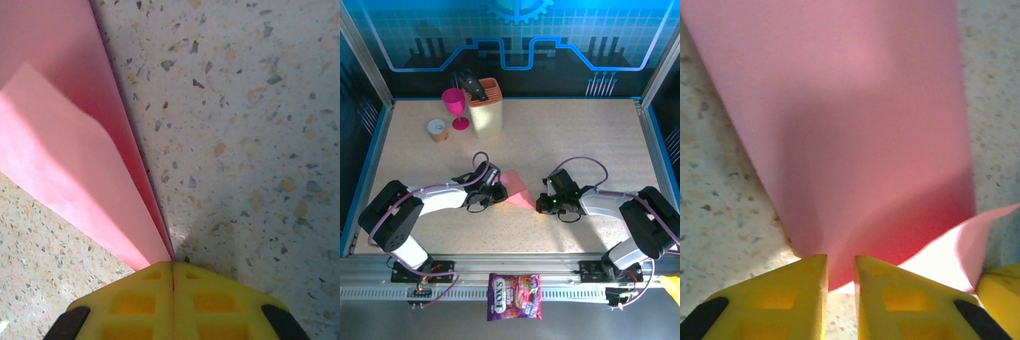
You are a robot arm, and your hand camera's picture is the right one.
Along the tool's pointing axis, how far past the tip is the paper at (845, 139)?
Approximately 2.5 cm
